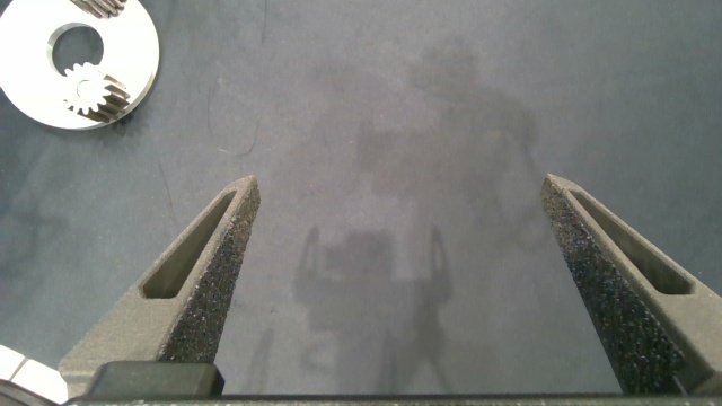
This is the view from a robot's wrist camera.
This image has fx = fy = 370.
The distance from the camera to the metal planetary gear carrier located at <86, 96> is 0.291 meters.
